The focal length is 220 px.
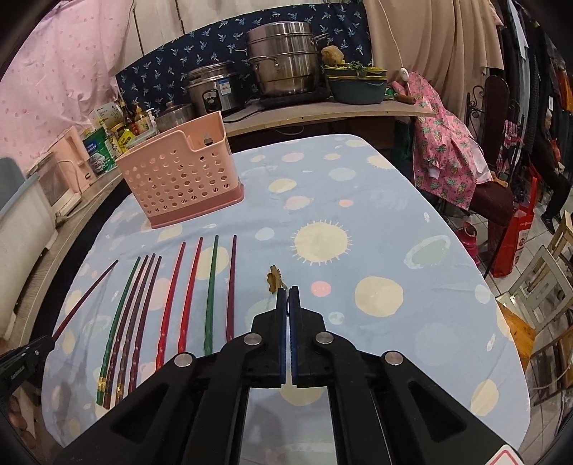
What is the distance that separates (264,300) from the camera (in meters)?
0.213

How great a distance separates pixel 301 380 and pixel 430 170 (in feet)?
3.066

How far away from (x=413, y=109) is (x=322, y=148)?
48.8 centimetres

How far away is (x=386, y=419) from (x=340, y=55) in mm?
1090

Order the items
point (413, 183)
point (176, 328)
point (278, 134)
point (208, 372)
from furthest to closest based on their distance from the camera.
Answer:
point (413, 183) → point (278, 134) → point (176, 328) → point (208, 372)

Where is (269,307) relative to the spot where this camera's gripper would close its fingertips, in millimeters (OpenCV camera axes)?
(-19, 28, 78)

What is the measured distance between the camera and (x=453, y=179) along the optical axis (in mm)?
709

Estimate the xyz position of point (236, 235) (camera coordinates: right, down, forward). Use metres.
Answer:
(-0.068, -0.007, 0.289)

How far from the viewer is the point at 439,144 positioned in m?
0.655

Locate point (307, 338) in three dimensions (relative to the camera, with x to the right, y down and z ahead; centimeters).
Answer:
(0.7, 3.9, 8.1)

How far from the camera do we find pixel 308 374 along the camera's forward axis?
0.064m

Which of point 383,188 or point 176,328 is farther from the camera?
point 383,188

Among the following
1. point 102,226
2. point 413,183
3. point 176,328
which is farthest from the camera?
point 413,183

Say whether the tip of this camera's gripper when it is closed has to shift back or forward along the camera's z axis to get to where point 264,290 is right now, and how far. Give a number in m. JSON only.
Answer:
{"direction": "forward", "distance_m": 0.093}

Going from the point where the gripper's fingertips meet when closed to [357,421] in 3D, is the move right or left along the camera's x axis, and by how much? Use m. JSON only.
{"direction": "right", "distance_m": 0.017}

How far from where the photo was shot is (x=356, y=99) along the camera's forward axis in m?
0.645

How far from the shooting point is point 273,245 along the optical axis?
26.4cm

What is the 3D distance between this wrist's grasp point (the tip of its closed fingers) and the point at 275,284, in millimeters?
91

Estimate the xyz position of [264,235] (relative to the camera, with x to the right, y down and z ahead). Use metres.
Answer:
(-0.030, -0.006, 0.280)

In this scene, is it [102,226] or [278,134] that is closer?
[102,226]

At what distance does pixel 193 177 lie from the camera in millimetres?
305

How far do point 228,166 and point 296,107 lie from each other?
0.564 meters

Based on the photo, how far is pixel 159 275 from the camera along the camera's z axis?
0.863ft

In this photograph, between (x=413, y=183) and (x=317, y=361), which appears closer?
(x=317, y=361)

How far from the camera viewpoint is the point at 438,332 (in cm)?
15.0

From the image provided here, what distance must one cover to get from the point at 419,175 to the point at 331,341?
946mm

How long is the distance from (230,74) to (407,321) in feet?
3.355
